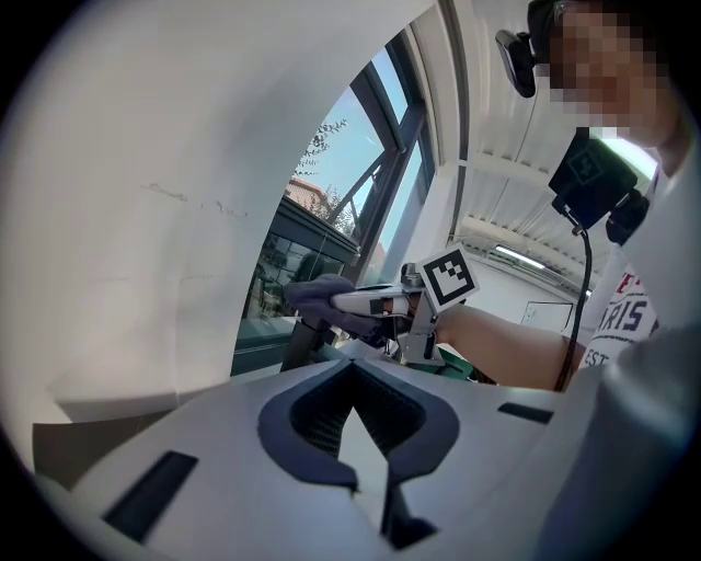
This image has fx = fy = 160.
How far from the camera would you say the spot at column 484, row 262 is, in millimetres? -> It's about 3427 mm away.
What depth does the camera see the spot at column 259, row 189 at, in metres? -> Estimated at 0.180 m.
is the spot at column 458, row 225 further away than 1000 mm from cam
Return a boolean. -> True
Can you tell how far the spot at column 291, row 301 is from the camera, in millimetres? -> 229 mm from the camera.
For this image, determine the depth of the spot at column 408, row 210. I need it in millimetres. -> I'd estimate 1762 mm.
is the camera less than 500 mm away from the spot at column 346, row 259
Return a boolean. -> False
